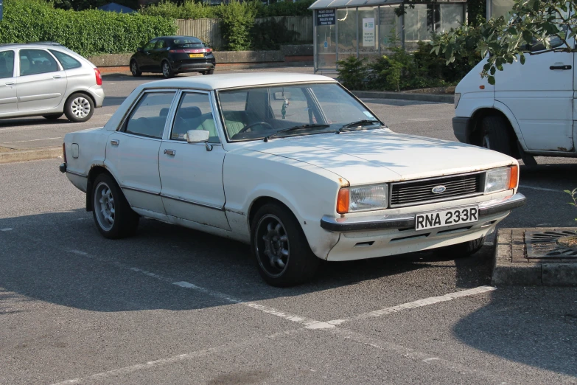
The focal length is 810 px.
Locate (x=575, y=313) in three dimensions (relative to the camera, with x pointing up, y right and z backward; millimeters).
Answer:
(-780, 1845, -5234)

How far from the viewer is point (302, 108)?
23.4 ft

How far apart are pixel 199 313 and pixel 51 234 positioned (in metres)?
3.28

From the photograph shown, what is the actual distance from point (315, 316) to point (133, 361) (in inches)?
50.5

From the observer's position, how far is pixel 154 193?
7254 mm

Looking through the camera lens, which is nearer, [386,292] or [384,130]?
[386,292]

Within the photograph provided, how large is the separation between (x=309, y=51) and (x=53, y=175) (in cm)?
3352

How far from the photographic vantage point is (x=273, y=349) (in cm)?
480

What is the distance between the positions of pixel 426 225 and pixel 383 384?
1761 millimetres

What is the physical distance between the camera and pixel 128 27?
131 feet

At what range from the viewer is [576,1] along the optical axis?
6414 mm

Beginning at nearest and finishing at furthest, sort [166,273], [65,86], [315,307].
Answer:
[315,307] < [166,273] < [65,86]

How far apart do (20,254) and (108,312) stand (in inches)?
85.3

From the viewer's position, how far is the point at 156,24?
40688mm

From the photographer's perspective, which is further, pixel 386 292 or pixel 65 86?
pixel 65 86

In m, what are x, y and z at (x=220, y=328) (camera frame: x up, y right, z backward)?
(-0.87, -0.43, -5.21)

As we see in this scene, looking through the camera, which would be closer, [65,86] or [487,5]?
[65,86]

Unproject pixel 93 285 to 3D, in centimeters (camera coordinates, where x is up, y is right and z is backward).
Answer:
(-72, -153, -636)

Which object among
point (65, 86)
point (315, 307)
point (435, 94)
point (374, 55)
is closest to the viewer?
point (315, 307)

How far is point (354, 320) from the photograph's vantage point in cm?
528

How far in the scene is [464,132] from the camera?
34.8ft

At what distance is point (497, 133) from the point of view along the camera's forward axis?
33.5ft

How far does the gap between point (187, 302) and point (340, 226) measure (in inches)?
49.6
